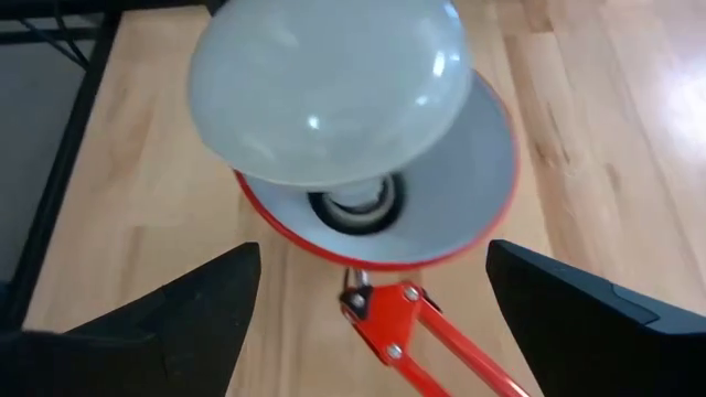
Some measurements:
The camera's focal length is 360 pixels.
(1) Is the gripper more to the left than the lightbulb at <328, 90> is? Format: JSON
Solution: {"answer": false}
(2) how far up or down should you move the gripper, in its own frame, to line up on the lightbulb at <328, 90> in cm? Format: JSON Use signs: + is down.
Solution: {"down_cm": -5}
